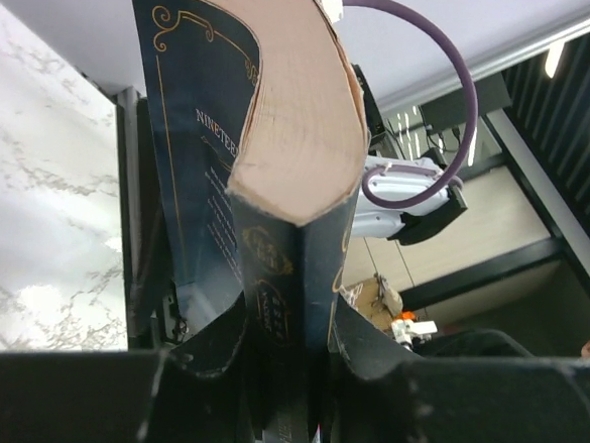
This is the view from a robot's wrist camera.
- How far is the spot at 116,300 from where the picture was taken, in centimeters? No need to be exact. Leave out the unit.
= 41
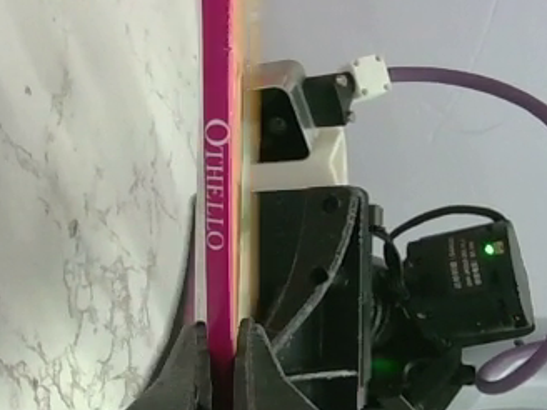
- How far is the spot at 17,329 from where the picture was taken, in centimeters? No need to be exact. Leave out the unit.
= 32
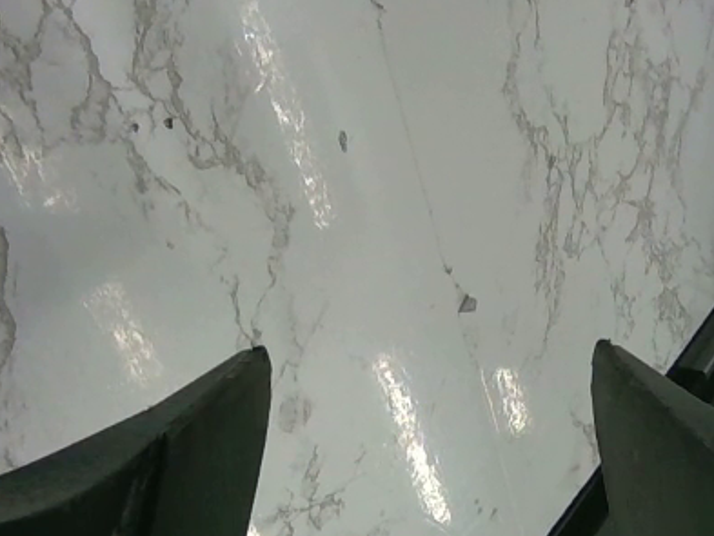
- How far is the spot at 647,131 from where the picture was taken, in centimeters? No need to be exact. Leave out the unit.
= 35
